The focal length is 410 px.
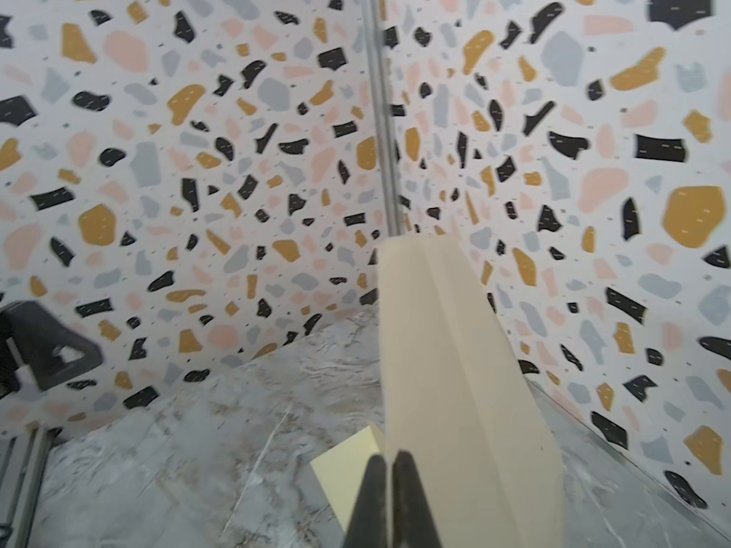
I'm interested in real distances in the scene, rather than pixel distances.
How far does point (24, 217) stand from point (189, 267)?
24.7 cm

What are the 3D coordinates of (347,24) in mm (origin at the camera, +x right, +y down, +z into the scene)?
(-34, -447, 755)

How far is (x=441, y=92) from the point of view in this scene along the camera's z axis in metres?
0.674

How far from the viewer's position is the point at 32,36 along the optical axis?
23.22 inches

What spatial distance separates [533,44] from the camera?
49.0 centimetres

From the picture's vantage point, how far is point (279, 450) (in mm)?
652

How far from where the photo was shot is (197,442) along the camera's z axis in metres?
0.690

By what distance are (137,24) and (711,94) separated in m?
0.759

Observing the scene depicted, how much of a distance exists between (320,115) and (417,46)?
8.82 inches

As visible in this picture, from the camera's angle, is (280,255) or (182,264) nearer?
(182,264)

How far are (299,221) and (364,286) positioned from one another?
0.227 meters

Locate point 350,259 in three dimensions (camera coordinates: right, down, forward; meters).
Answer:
(-0.031, -0.034, 0.947)

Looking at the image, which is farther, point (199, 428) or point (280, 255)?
point (280, 255)

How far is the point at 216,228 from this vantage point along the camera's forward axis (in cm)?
79.4

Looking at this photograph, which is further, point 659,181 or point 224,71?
point 224,71

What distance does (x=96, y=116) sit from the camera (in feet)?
2.151

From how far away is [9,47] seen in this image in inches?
23.01

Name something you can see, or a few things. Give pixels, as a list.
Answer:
- letter [453, 385]
- pale yellow envelope [352, 464]
